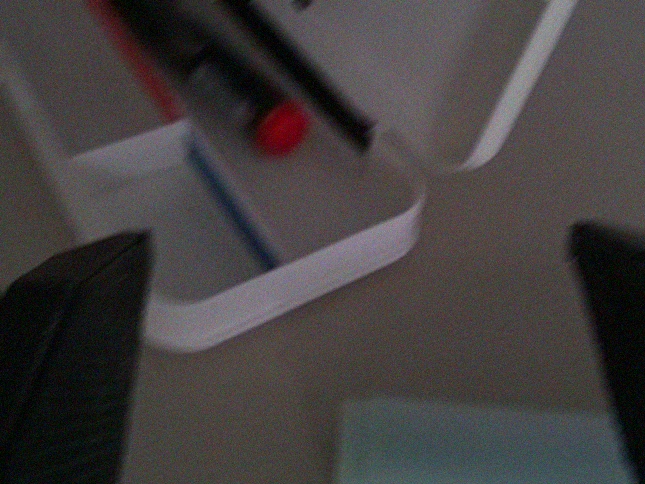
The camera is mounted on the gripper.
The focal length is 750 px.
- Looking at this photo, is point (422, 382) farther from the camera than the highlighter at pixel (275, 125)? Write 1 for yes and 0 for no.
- 0
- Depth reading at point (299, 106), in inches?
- around 9 inches
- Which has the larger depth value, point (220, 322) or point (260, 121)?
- point (260, 121)
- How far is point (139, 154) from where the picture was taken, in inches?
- around 8 inches
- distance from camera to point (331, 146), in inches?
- around 9 inches
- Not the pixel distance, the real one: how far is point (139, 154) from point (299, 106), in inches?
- around 2 inches
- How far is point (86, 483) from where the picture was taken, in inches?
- around 3 inches
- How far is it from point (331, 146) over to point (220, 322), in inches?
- around 3 inches
